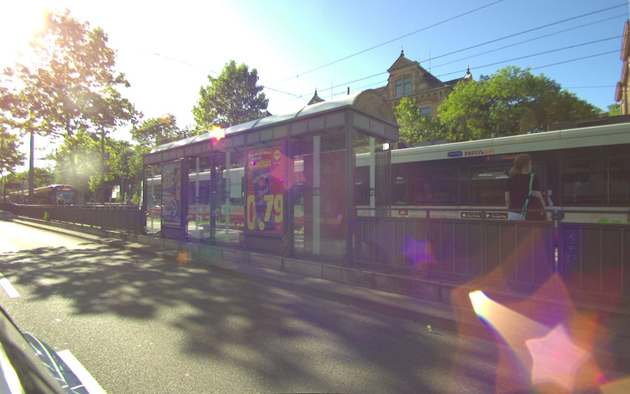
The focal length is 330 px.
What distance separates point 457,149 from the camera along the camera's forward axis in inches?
424

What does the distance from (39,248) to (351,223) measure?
11434 mm

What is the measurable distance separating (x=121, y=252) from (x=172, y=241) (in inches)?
78.1

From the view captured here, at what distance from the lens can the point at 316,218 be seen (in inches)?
232

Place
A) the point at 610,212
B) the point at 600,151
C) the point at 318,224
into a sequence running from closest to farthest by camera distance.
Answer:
the point at 610,212, the point at 318,224, the point at 600,151

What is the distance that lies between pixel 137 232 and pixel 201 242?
3.56m

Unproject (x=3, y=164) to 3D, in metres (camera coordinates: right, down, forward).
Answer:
(-40.75, -4.09, 43.49)

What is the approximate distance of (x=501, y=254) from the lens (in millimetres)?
3861

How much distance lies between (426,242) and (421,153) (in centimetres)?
773

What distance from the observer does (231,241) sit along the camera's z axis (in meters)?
9.01

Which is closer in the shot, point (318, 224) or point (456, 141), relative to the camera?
point (318, 224)

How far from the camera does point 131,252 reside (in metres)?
9.66

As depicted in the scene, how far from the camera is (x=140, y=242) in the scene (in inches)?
412

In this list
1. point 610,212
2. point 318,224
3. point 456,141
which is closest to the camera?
point 610,212

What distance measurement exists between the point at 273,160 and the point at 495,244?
13.6ft

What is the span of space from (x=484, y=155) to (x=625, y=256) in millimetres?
7650

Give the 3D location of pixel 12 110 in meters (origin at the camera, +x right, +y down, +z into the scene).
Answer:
(-13.63, -3.78, 15.00)

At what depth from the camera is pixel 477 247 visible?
13.3 ft

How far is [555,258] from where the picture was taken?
3539 mm

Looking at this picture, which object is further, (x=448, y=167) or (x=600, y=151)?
(x=448, y=167)

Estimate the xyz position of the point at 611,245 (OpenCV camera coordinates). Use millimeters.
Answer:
(2985, 475, 3244)

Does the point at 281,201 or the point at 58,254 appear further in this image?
the point at 58,254

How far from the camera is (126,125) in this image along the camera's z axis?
1944 centimetres
